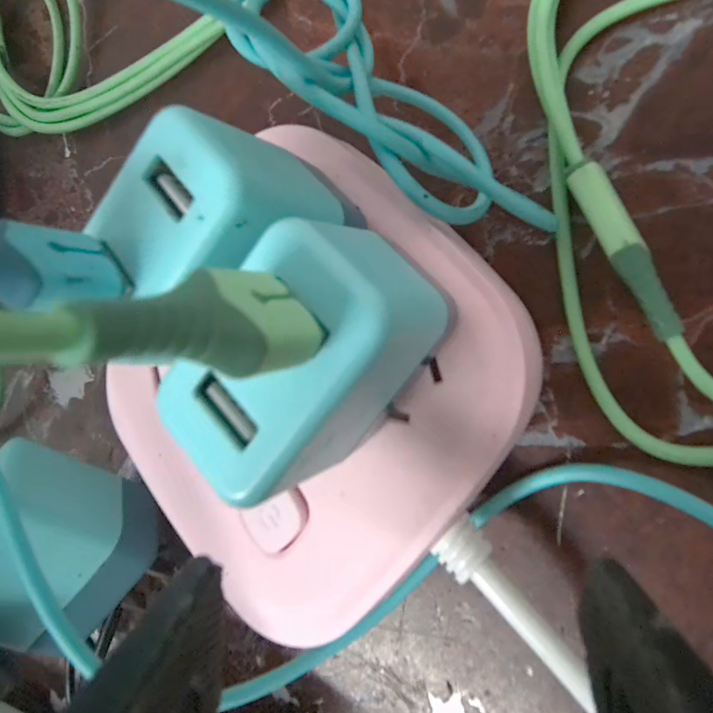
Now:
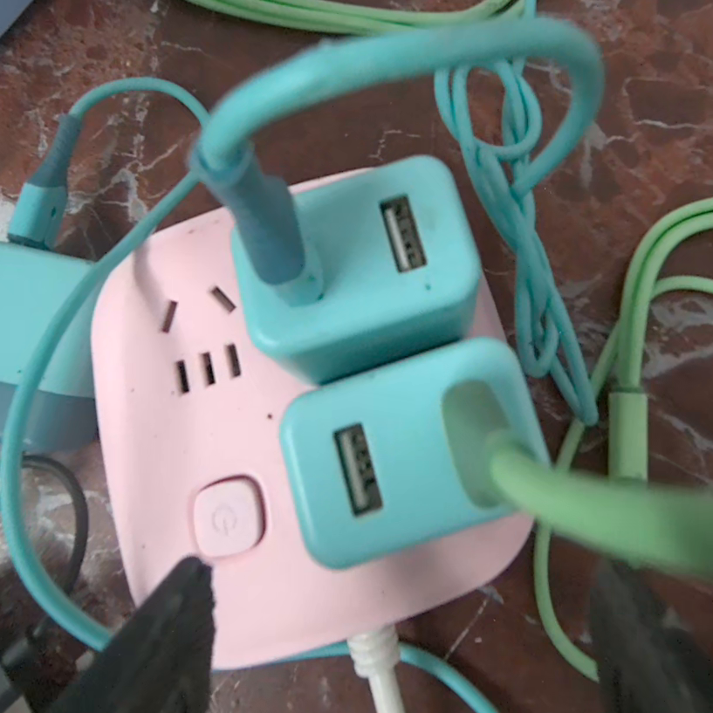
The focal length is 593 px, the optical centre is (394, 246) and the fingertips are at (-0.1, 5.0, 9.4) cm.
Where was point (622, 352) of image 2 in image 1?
[558, 139]
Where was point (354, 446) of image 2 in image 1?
[219, 392]
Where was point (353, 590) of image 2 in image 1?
[399, 511]
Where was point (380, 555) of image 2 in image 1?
[292, 465]
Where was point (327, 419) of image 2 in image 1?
[183, 386]
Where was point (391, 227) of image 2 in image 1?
[165, 190]
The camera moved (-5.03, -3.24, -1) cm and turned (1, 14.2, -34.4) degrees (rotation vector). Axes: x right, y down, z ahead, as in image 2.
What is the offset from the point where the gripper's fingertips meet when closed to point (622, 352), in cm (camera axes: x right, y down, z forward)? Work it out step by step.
Same point in image 1: (558, 139)
Lens distortion: small
Without the rotation = (558, 139) rotated by (-1, -14.2, 34.4) degrees = (442, 218)
Shift in x = 442 - 622 = -180 px
Pixels from centre = 442 - 394 = 48 px
Depth = (focal length × move right - pixels from centre × move ahead) / shift = (593 × (-5.03) - 48 × (-1)) / (-180) = (-2982.79 - (-48)) / (-180) = -2934.79 / (-180) = 16.3 cm
Right of the camera ≈ 6.3 cm
Down from the camera ≈ 2.7 cm
From the fingertips = (right, down, depth) - fingertips = (6.3, 2.7, 16.3) - (-0.1, 5.0, 9.4) = (6.4, -2.3, 6.9) cm
Between the fingers? no
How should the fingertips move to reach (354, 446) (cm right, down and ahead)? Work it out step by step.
Same point in image 1: (219, 392)
Lens distortion: small
Without the rotation = (219, 392) rotated by (-1, -14.2, 34.4) degrees = (-15, 234)
Shift in x = -15 - 354 = -369 px
Pixels from centre = -15 - 394 = -409 px
Depth = (focal length × move right - pixels from centre × move ahead) / shift = (593 × (-5.03) - (-409) × (-1)) / (-369) = (-2982.79 - 409) / (-369) = -3391.79 / (-369) = 9.2 cm
Right of the camera ≈ -0.6 cm
Down from the camera ≈ 2.9 cm
From the fingertips = (right, down, depth) - fingertips = (-0.6, 2.9, 9.2) - (-0.1, 5.0, 9.4) = (-0.5, -2.1, -0.2) cm
Between the fingers? no
